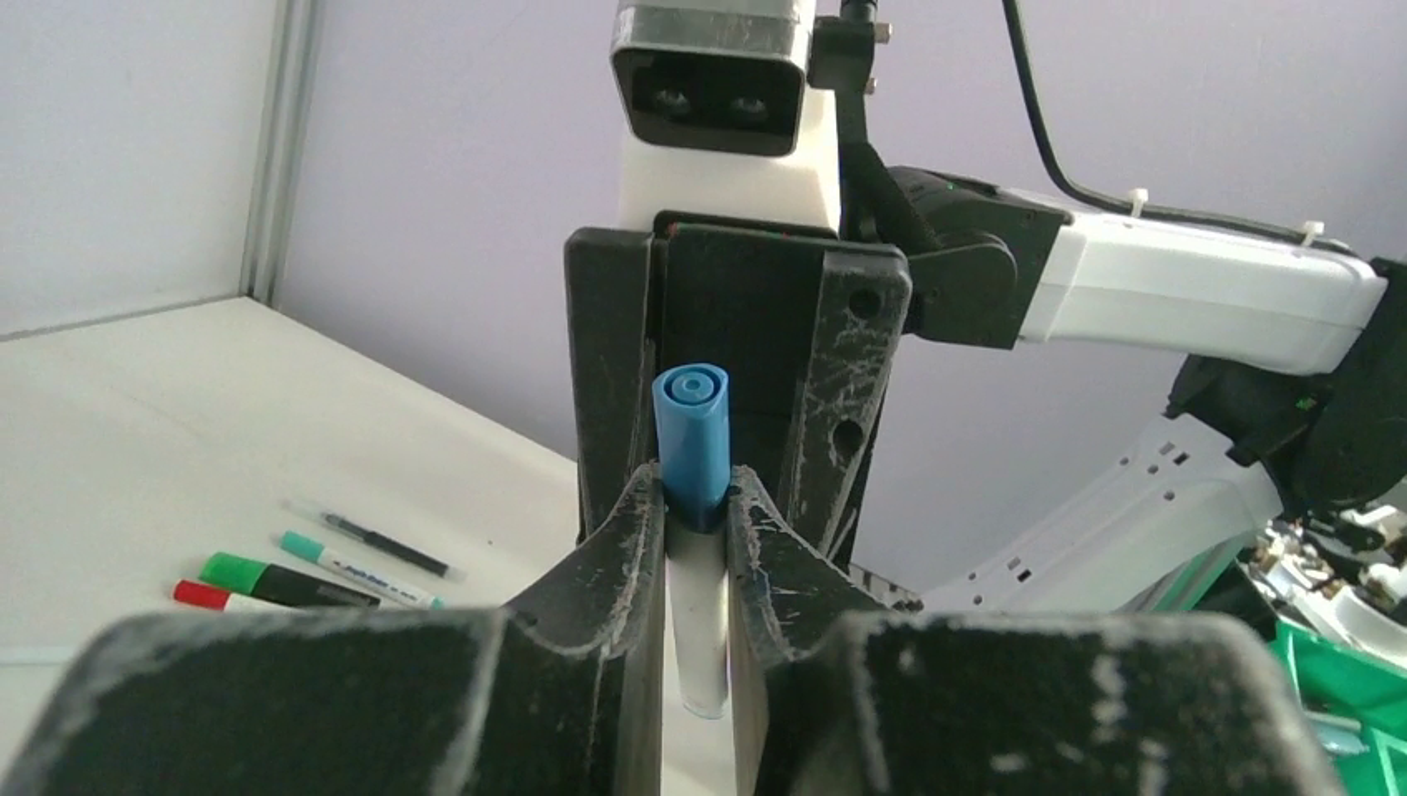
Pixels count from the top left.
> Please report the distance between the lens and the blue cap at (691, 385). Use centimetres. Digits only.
11.7
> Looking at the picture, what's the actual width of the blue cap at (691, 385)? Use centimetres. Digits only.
1.2
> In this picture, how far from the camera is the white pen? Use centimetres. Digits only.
49.4
